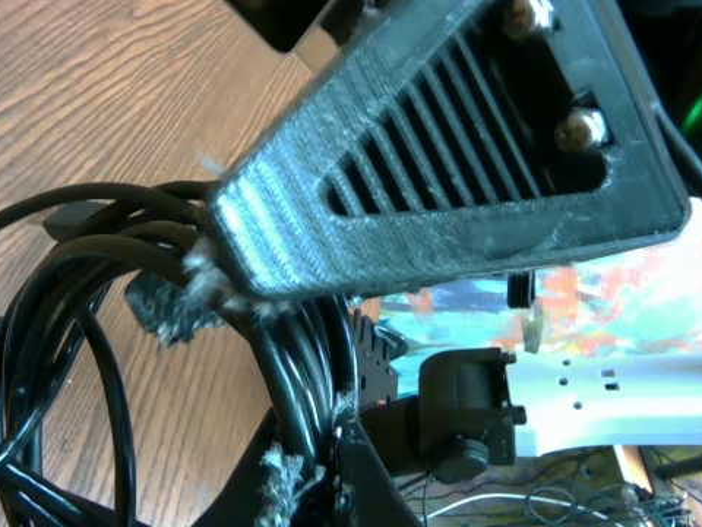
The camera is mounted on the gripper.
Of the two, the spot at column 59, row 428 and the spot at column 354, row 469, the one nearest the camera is the spot at column 354, row 469.
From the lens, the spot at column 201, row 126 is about 48.6 cm away.
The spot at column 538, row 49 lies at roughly 7.9 cm from the camera.
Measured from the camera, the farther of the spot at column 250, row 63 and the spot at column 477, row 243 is the spot at column 250, row 63.
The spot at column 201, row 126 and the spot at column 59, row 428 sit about 32.5 cm from each other.
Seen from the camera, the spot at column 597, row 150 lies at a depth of 8.0 cm.
